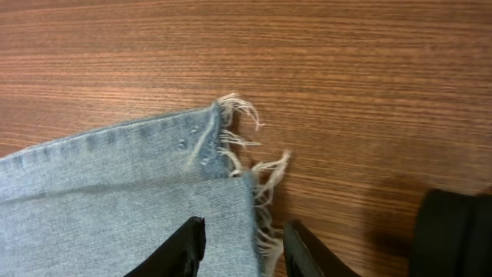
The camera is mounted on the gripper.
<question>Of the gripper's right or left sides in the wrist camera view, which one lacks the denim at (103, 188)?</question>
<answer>right</answer>
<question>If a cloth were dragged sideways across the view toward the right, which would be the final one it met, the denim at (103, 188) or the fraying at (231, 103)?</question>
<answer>the fraying</answer>
